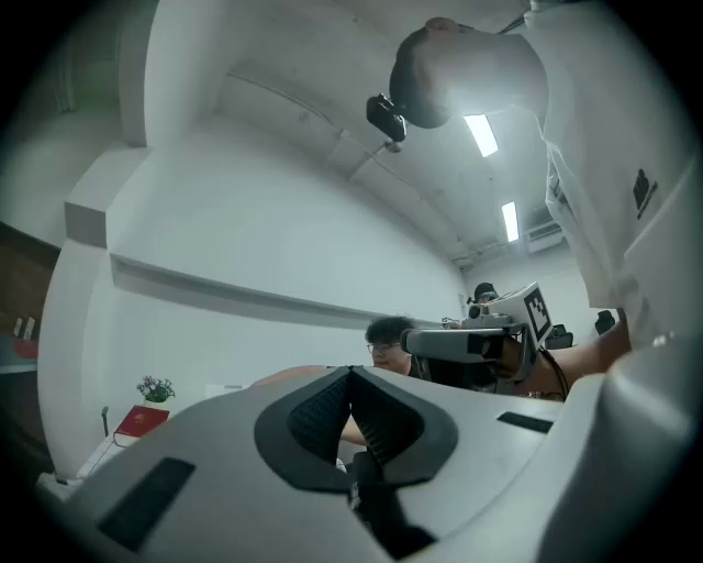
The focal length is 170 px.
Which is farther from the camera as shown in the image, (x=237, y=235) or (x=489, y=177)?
(x=489, y=177)

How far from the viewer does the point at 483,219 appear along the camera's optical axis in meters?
2.76

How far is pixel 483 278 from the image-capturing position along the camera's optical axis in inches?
150.15

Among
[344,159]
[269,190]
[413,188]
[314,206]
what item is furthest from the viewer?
[413,188]

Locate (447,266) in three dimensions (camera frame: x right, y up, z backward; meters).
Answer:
(2.177, 0.344, -3.514)

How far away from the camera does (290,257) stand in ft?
3.81

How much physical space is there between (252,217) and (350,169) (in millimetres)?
1482

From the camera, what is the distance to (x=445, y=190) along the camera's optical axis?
7.571ft

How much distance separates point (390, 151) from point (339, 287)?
1524mm

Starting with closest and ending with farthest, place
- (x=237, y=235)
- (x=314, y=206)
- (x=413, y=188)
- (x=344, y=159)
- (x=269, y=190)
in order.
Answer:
1. (x=237, y=235)
2. (x=269, y=190)
3. (x=314, y=206)
4. (x=344, y=159)
5. (x=413, y=188)

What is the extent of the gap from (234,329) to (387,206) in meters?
2.54

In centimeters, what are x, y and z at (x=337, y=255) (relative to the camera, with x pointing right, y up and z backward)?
(-13.8, 23.2, -146.5)

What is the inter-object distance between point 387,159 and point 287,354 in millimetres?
2487

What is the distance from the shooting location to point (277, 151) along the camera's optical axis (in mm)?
1396

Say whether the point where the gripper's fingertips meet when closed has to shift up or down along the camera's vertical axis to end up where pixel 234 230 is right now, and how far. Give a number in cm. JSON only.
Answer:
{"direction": "up", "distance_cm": 39.6}

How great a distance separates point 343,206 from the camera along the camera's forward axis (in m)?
1.76

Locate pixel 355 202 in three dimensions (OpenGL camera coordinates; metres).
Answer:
(0.027, 0.975, -1.938)

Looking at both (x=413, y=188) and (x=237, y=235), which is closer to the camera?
(x=237, y=235)

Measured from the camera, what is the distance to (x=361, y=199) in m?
2.06

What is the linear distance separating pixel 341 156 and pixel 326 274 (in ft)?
5.05

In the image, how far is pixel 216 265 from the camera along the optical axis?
81.9 centimetres

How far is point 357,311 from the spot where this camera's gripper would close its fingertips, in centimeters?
133.1

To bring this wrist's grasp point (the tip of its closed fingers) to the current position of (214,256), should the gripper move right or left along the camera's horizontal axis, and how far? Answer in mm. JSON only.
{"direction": "left", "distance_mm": 841}

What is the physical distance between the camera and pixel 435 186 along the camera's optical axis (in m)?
2.25

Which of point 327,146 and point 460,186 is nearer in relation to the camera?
point 327,146

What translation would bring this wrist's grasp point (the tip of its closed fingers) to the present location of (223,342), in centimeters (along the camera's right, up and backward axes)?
(-79.9, -32.0, -71.8)

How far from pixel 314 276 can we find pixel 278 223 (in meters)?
0.50
